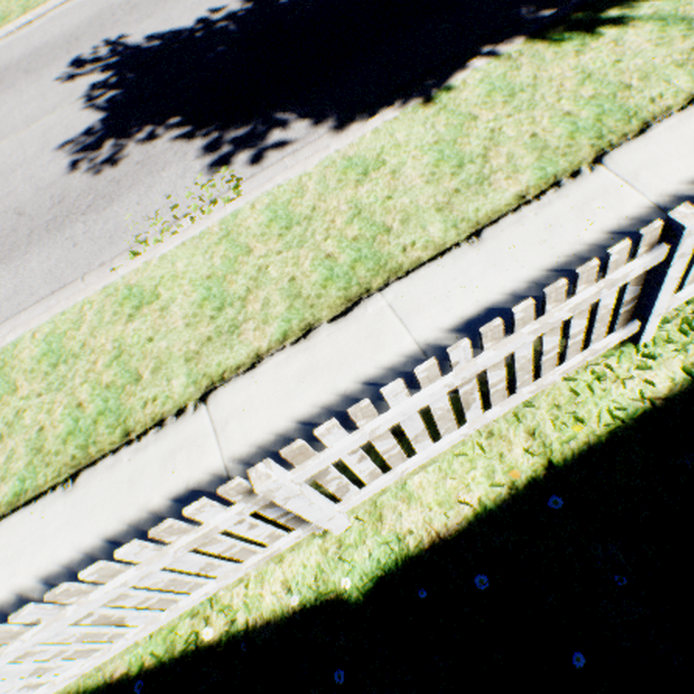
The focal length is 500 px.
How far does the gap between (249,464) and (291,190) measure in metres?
2.92

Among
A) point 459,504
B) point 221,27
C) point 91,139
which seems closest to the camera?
point 459,504

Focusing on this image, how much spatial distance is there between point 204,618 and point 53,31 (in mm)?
11321

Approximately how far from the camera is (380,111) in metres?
5.67

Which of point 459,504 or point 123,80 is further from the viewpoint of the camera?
point 123,80

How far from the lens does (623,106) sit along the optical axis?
14.7 ft

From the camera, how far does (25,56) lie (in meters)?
9.56

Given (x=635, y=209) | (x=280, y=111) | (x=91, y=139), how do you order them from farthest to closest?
(x=91, y=139) → (x=280, y=111) → (x=635, y=209)

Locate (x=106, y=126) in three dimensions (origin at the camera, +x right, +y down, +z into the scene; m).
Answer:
(-3.51, -3.24, 7.30)

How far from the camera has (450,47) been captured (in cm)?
587

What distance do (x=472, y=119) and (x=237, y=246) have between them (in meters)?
2.74

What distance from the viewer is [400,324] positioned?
4078mm

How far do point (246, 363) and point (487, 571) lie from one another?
2470mm

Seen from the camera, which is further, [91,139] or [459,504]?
[91,139]

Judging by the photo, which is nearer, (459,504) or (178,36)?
(459,504)

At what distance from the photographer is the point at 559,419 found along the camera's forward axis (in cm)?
344

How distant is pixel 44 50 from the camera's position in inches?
372

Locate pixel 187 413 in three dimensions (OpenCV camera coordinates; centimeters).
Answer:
(-134, 55, 429)

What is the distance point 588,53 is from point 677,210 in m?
3.49

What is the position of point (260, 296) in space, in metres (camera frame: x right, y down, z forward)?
(-0.80, -0.48, 4.67)

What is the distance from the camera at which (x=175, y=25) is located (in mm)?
8332

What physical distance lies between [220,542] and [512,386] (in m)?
2.19

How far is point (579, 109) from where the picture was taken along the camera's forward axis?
15.2ft
